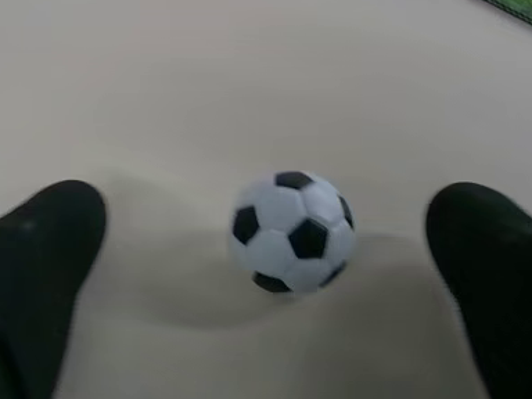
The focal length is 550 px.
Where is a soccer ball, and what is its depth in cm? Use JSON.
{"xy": [294, 232], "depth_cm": 9.0}
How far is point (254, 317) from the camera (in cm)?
9.6
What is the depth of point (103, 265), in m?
0.10
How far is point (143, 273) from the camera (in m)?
0.10
